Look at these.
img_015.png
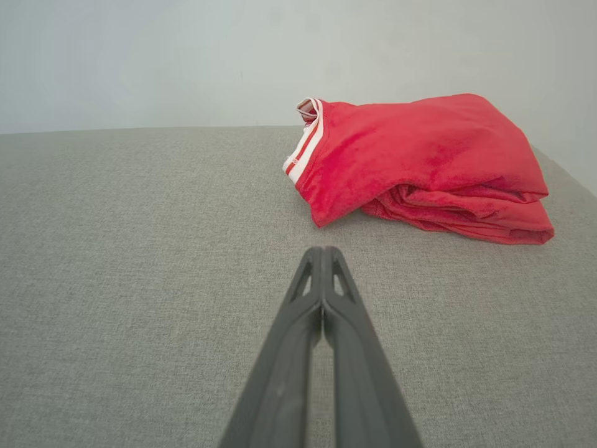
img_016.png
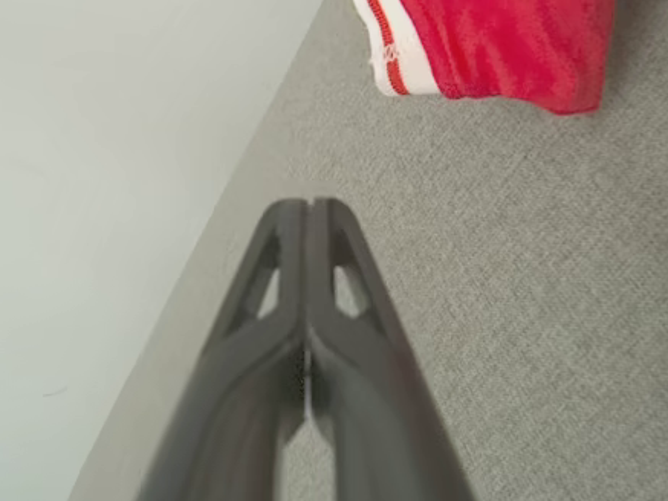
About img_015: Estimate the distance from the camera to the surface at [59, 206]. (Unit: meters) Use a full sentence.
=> The camera sees the surface at [59, 206] at a depth of 0.293 m.
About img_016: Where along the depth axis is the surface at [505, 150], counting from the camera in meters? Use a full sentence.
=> The surface at [505, 150] lies at roughly 0.220 m from the camera.
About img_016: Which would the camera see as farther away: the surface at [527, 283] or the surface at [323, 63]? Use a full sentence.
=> Of the surface at [527, 283] and the surface at [323, 63], the one with the larger depth is the surface at [323, 63].
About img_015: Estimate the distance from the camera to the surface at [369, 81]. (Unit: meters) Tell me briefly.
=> The depth of the surface at [369, 81] is 0.563 m.
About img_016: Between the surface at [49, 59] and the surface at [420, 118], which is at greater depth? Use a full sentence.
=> Out of the surface at [49, 59] and the surface at [420, 118], the one further from the camera is the surface at [49, 59].
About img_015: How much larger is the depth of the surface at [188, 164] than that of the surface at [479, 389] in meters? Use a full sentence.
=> The surface at [188, 164] is farther from the camera than the surface at [479, 389] by 0.178 m.
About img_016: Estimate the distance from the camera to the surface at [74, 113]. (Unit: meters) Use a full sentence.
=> The estimated depth of the surface at [74, 113] from the camera is 0.622 m.
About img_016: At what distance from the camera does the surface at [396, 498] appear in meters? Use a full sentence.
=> The distance from the camera to the surface at [396, 498] is 0.067 m.
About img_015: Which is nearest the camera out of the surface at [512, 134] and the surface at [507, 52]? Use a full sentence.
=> Of the two, the surface at [512, 134] and the surface at [507, 52], the one nearest the camera is the surface at [512, 134].
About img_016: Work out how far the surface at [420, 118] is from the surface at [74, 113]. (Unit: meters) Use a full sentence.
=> Between the surface at [420, 118] and the surface at [74, 113], the distance is 0.443 m.
